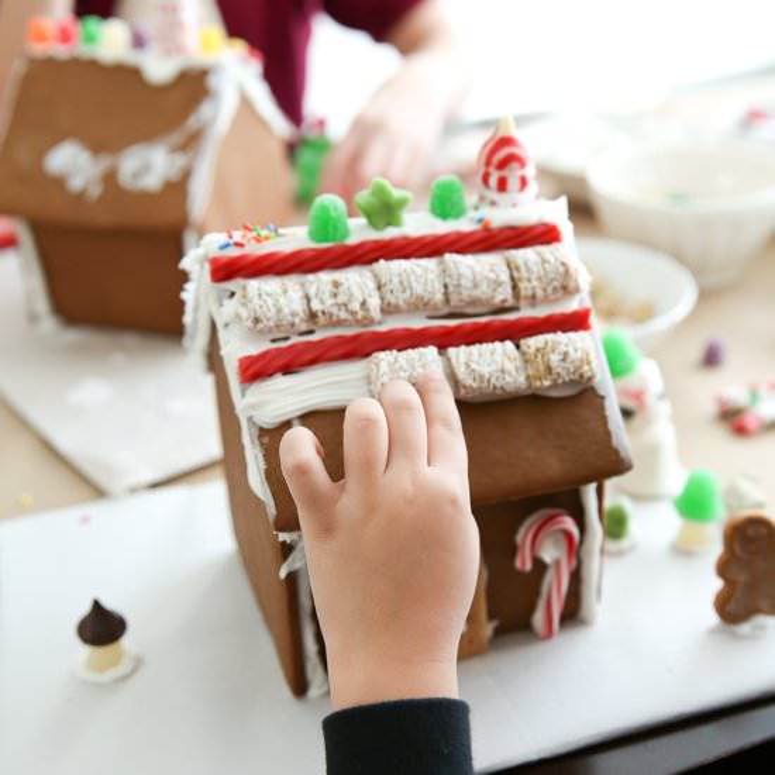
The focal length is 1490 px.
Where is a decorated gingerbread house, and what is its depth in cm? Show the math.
Position in the image: (403, 329)
Edges: (310, 219), (581, 616)
Apparent span = sqrt((581 - 310)^2 + (616 - 219)^2) = 481 px
True span ≈ 16.1 cm
Depth = focal length * true span / apparent span = 1490 * 16.1 / 481 = 49.9 cm
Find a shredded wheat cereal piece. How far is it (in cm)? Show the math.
Position in the image: (488, 369)
Edges: (450, 367), (526, 374)
Apparent span = sqrt((526 - 450)^2 + (374 - 367)^2) = 76 px
True span ≈ 2.5 cm
Depth = focal length * true span / apparent span = 1490 * 2.5 / 76 = 49.0 cm
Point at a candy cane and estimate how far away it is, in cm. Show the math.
Position in the image: (557, 558)
Edges: (548, 509), (548, 637)
Apparent span = 637 - 509 = 128 px
True span ≈ 4.5 cm
Depth = focal length * true span / apparent span = 1490 * 4.5 / 128 = 52.4 cm
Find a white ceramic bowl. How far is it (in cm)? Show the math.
Position in the image: (643, 285)
Edges: (579, 238), (682, 319)
Apparent span = sqrt((682 - 579)^2 + (319 - 238)^2) = 131 px
True span ≈ 6.3 cm
Depth = focal length * true span / apparent span = 1490 * 6.3 / 131 = 71.7 cm
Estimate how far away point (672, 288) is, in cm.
70.4
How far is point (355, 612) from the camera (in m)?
0.437
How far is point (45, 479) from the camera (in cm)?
64.1
